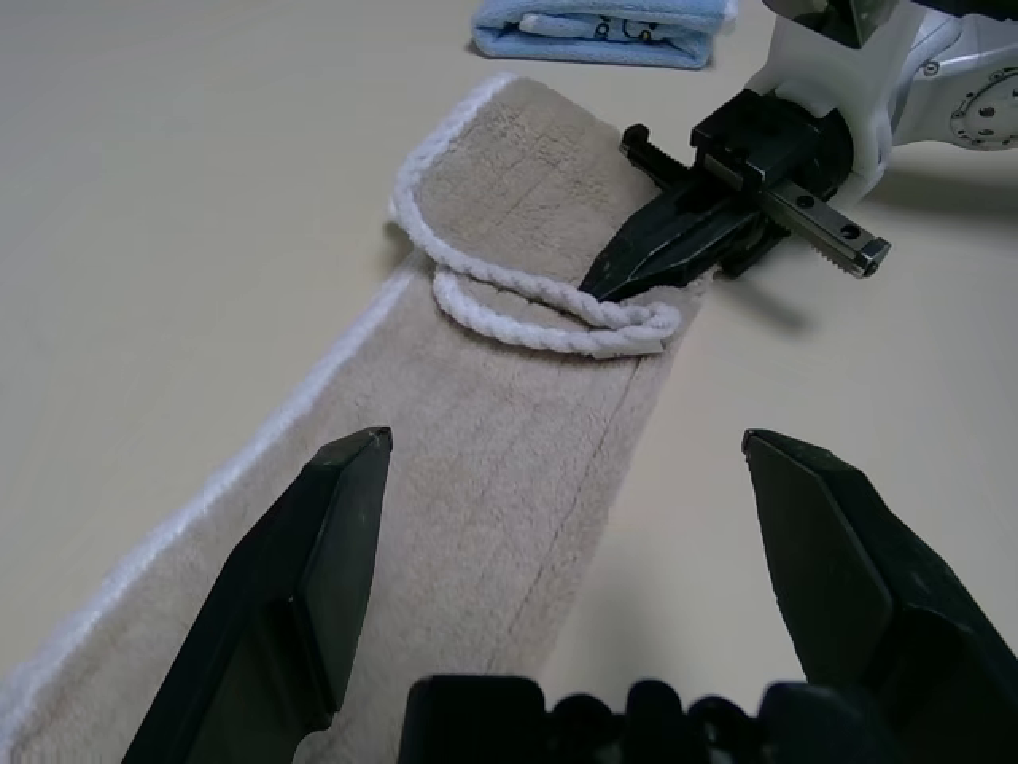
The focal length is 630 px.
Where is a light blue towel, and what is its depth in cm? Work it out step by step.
Location: (644, 32)
Endpoints: (473, 34), (714, 34)
Span in the image = 714 - 473 = 241 px
True span ≈ 17.1 cm
Distance = focal length × true span / span in the image = 630 × 17.1 / 241 = 44.7 cm
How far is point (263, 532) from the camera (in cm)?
8.4
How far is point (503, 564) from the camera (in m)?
0.20
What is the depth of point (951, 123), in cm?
27.7
